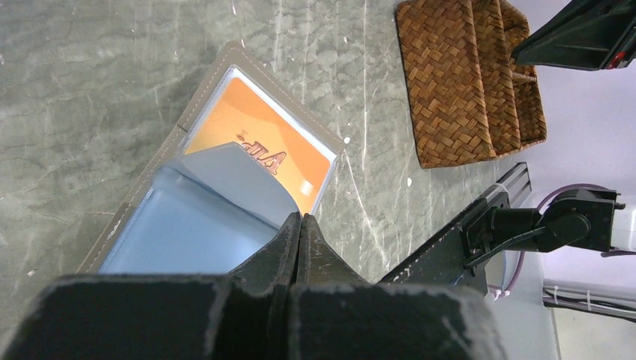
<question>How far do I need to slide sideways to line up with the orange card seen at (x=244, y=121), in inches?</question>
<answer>left 1.4 inches</answer>
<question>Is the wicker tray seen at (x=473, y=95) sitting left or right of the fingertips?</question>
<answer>right</answer>
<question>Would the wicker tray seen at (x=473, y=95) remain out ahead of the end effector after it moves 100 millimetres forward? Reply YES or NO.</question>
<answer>YES</answer>
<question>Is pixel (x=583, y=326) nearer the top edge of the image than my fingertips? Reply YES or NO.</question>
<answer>NO</answer>
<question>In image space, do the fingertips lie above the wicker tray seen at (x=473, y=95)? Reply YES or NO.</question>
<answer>NO</answer>
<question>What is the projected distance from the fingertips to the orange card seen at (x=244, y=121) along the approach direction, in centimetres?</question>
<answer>approximately 6.2 centimetres</answer>
